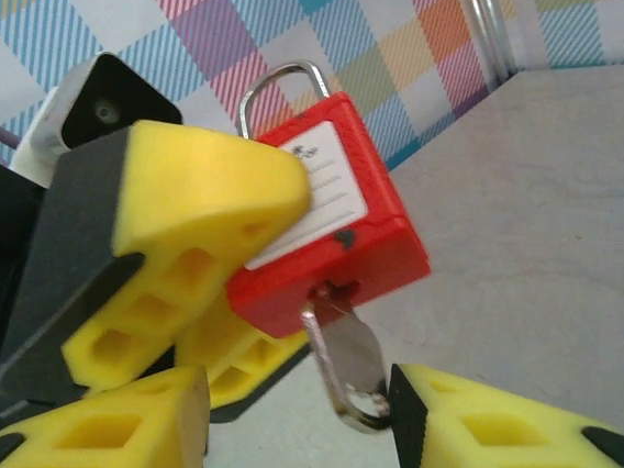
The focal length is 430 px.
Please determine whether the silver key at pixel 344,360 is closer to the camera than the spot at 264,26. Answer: Yes.
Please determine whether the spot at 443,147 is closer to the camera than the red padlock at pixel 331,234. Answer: No.
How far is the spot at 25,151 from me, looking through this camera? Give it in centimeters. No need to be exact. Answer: Approx. 15 centimeters.
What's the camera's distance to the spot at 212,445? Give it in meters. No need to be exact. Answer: Approx. 0.41 meters.
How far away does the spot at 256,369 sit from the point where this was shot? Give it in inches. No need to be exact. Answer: Approx. 4 inches.
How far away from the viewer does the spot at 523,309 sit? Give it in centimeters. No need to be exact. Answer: Approx. 36 centimeters.
